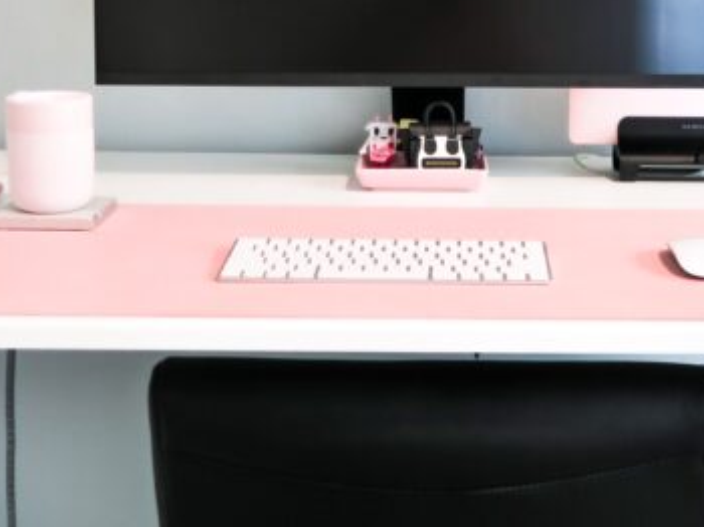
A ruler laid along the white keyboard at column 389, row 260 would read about 0.3 m.
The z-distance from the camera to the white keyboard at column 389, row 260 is 1.4 m.
